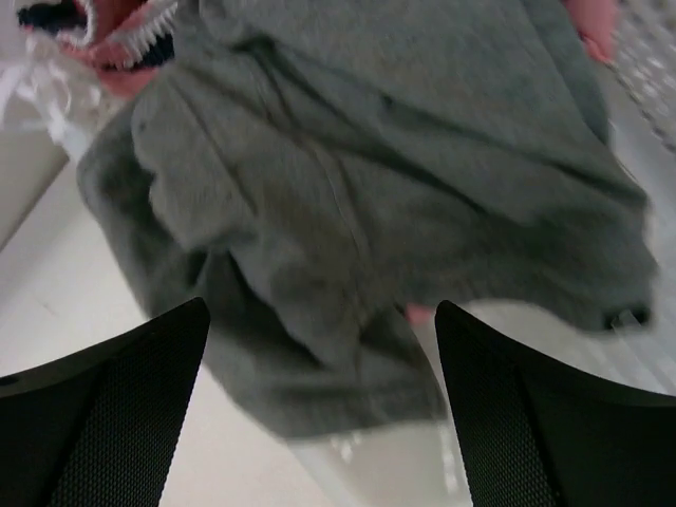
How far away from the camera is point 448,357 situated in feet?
0.43

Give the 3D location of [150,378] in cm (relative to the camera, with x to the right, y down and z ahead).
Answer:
(-4.7, 3.0, 10.3)

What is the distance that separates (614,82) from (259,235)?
7.24 inches

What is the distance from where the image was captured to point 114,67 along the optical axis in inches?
7.81

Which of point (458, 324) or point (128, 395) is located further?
point (458, 324)

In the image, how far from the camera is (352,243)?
18.0 centimetres

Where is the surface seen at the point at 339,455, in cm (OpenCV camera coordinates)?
(0.1, 15.7, 33.0)

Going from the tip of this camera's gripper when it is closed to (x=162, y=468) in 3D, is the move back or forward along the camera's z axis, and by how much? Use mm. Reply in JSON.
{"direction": "back", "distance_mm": 39}

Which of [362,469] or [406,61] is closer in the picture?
[406,61]

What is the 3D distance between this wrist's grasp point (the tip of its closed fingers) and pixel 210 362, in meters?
0.07

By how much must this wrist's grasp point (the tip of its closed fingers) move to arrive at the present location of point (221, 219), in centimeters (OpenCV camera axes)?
(-3.8, -3.2, 0.8)

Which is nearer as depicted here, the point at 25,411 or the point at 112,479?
the point at 25,411

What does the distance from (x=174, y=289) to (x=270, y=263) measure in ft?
0.18

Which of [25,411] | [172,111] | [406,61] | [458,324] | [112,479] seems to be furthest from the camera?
[172,111]

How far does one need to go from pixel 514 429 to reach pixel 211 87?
15.9 centimetres

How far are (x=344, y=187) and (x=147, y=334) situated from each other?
3.89 inches

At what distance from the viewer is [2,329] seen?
16.03 inches

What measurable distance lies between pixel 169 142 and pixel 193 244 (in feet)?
0.14

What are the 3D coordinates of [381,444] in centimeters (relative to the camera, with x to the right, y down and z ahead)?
(3.3, 14.1, 31.6)

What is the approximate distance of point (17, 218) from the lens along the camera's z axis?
34.9 cm

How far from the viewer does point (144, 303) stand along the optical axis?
188 mm

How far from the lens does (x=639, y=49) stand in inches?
7.37

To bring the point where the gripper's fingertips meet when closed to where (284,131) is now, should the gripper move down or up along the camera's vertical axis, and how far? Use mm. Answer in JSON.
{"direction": "up", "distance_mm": 69}

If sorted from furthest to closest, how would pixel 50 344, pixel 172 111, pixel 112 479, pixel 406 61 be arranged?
pixel 50 344 → pixel 172 111 → pixel 406 61 → pixel 112 479

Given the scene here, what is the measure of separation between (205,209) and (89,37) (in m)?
0.11

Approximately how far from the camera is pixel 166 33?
0.20 m

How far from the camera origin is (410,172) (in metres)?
0.17
